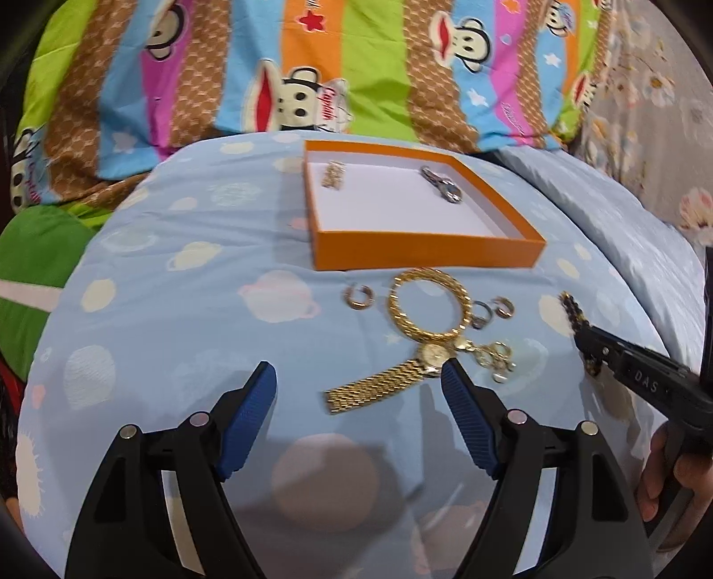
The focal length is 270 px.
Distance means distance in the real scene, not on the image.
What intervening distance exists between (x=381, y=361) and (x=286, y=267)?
0.090 metres

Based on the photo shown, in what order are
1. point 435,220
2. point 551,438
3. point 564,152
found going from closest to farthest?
point 551,438, point 435,220, point 564,152

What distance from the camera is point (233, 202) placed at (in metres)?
0.232

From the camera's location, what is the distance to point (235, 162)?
29.5cm

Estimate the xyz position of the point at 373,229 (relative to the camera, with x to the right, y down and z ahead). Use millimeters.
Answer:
(15, -51, 229)

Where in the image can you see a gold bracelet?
(428,307)

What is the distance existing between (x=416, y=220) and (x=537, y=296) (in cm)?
13.3

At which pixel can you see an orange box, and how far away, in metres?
(424,256), 0.190 metres

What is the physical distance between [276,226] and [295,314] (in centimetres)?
9.1

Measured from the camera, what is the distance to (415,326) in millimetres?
159

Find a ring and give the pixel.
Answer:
[481, 312]

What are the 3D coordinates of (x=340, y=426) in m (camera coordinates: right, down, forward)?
(-0.008, 0.065, 0.118)

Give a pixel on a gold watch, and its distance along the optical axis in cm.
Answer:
(392,379), 13.7 cm

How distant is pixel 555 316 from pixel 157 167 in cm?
50.6

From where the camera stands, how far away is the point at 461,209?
28.4cm

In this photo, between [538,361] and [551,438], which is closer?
[551,438]

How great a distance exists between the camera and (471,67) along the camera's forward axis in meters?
0.494

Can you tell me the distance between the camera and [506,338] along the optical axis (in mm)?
166

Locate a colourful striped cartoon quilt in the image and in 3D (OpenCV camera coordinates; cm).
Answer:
(312, 67), at (-8.7, -44.0, 40.7)

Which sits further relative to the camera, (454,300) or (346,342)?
(454,300)

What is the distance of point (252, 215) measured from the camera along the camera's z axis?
221 millimetres

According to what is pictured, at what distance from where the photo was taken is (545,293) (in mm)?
205

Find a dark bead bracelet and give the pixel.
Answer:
[573, 312]
